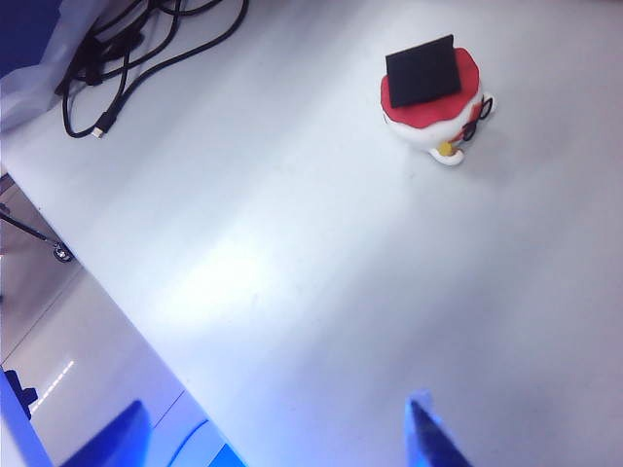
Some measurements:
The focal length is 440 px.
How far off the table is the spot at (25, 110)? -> 1.6 centimetres
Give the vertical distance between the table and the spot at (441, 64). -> 5.4 centimetres
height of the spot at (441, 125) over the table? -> 4.0 centimetres
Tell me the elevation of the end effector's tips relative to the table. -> 14.6 centimetres
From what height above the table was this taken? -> 23.7 centimetres
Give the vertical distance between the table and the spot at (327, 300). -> 0.0 centimetres
